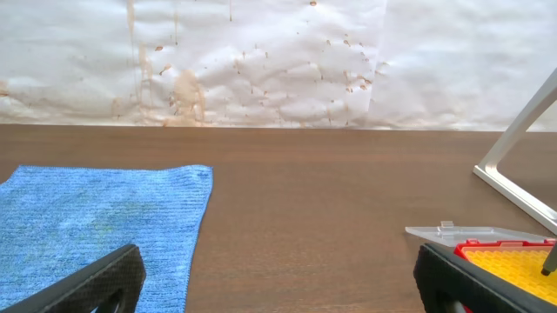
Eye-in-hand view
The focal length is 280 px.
What's the along-axis gap between the gripper tips and the tip box at (514, 260) (cm)?
Answer: 13.4 centimeters
Fingertips to the cloth at (96, 221), what's the distance (cm)?
Answer: 32.6 centimeters
How far is the tip box at (514, 260) displaced sideways from the gripper fingers (cm)?
Answer: Right 21.8 centimeters
